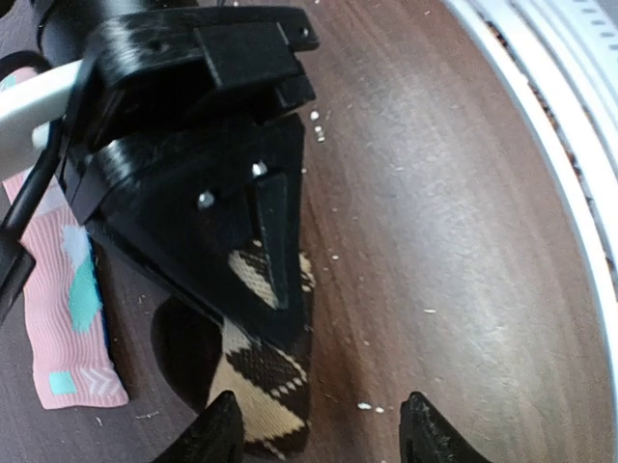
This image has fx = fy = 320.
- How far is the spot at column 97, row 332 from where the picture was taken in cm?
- Approximately 14.6 centimeters
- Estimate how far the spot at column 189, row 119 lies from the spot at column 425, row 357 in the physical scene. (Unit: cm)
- Approximately 12.7 centimeters
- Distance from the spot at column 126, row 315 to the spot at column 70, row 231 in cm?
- Approximately 6.6 centimeters
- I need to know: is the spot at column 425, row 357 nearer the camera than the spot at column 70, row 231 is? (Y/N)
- Y
